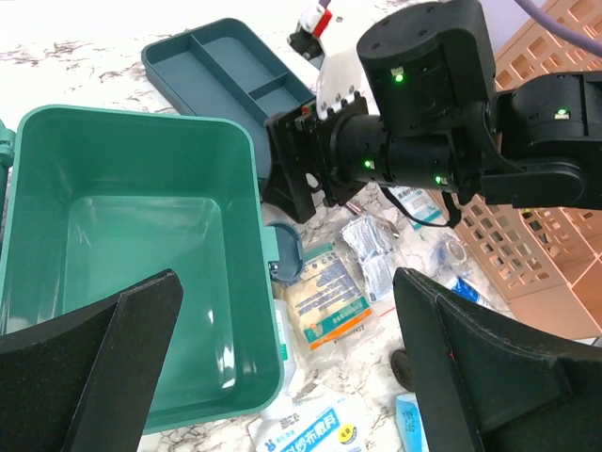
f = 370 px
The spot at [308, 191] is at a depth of 33.5 cm.
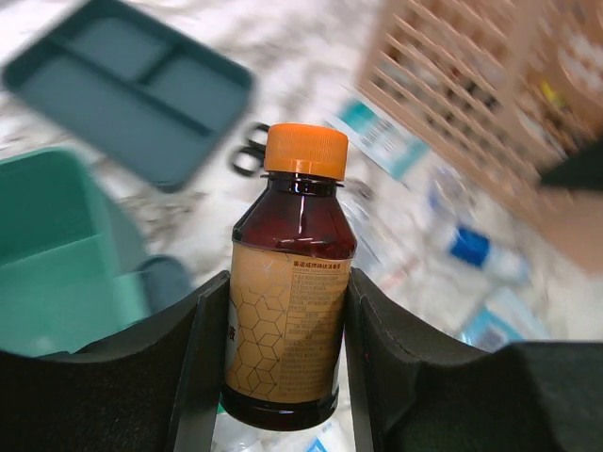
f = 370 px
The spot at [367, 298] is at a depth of 10.7 cm.
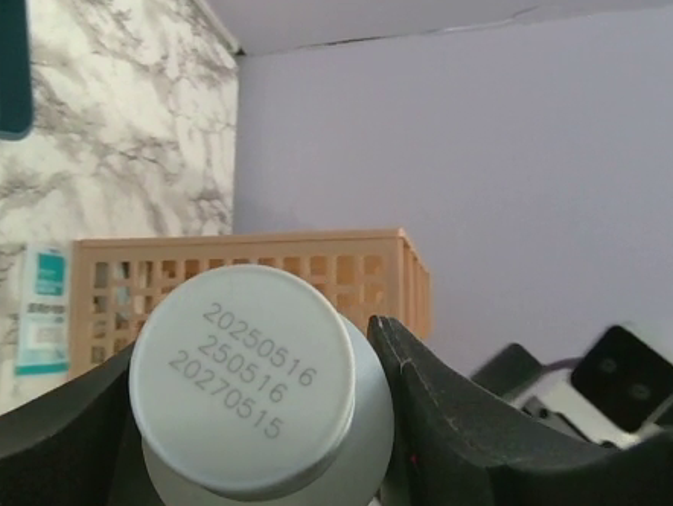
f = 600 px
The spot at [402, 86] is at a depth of 87.5 cm.
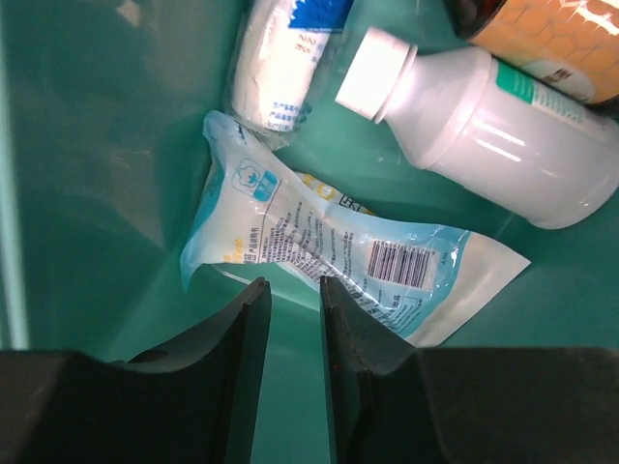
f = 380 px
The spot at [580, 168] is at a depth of 12.7 cm.
